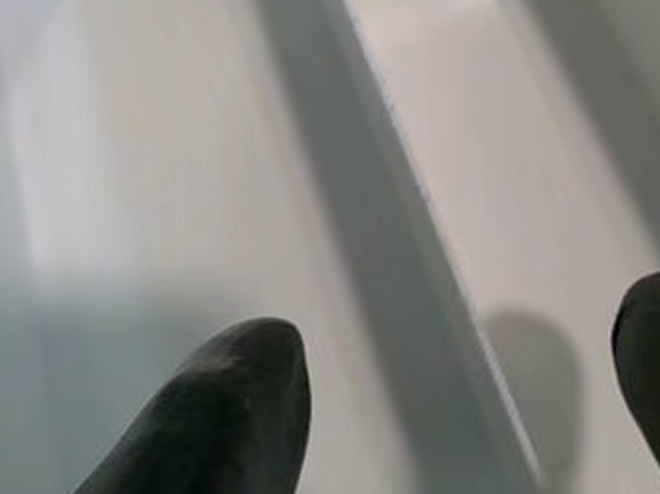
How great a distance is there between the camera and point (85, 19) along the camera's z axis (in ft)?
0.636

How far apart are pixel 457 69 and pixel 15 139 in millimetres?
100

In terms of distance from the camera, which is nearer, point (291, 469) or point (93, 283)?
point (291, 469)

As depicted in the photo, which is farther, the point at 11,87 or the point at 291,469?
the point at 11,87

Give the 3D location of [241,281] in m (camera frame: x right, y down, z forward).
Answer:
(-0.017, 0.007, 0.162)

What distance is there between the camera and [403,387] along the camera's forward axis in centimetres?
14.7

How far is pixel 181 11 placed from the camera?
0.625ft

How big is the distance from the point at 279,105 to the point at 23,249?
62 millimetres

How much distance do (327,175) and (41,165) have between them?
6.5cm

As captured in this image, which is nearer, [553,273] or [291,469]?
[291,469]

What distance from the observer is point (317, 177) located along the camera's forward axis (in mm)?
167

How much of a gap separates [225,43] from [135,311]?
2.55 inches

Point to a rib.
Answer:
(401,273)

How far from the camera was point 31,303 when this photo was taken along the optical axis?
0.168m

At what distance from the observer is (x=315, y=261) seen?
0.525 feet

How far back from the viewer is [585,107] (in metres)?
0.160

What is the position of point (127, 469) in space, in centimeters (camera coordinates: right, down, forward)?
(-1.7, 1.9, 6.9)

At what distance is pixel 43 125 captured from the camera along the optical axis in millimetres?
186
